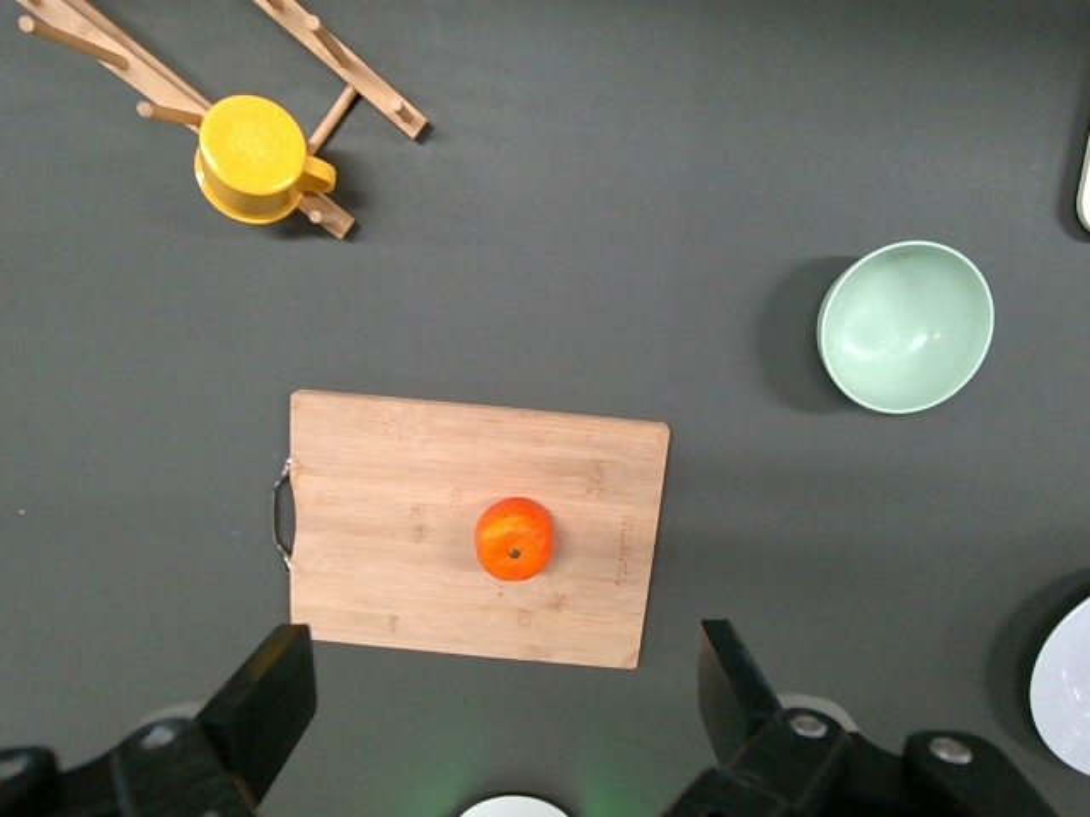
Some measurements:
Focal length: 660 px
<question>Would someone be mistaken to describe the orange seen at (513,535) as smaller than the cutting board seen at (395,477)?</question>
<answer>No</answer>
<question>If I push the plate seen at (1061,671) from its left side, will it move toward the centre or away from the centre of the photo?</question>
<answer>Away from the centre</answer>
